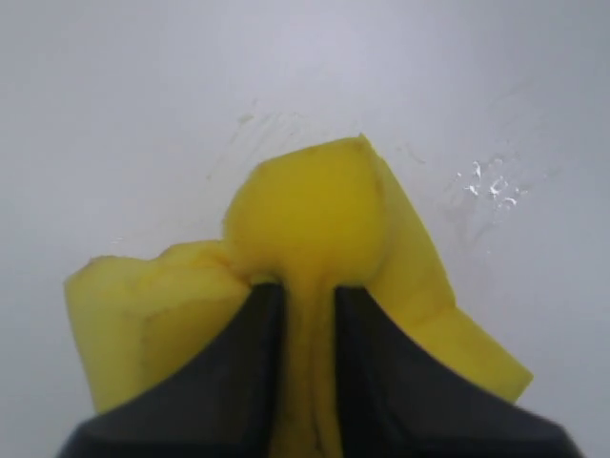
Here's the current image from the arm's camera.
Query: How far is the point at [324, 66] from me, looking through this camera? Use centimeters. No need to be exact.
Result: Maybe 18 cm.
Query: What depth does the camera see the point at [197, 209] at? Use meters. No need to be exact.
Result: It's 0.18 m away.
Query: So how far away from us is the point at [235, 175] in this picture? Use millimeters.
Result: Depth: 181 mm.
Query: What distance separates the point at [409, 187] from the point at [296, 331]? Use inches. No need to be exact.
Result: approx 4 in
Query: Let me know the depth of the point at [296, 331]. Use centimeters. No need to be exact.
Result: The point at [296, 331] sits about 10 cm away.
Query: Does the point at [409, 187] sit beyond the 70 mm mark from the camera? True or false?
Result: true
